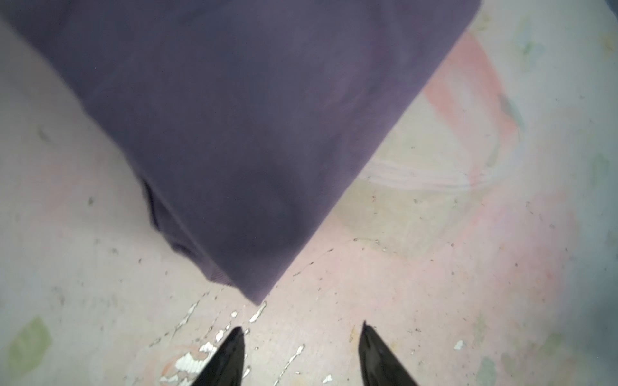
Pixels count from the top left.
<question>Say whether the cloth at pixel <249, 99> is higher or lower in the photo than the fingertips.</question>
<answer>higher</answer>
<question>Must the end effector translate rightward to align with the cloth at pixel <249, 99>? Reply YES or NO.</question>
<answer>NO</answer>
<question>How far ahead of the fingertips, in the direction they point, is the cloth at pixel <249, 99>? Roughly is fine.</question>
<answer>around 8 centimeters</answer>
